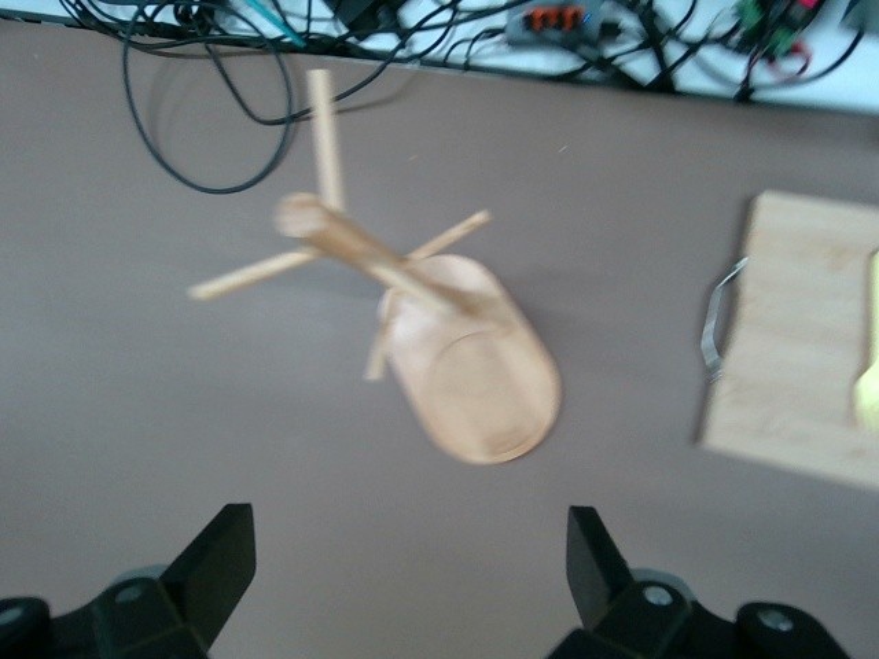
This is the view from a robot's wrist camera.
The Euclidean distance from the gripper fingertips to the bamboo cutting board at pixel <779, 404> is forty-three centimetres.
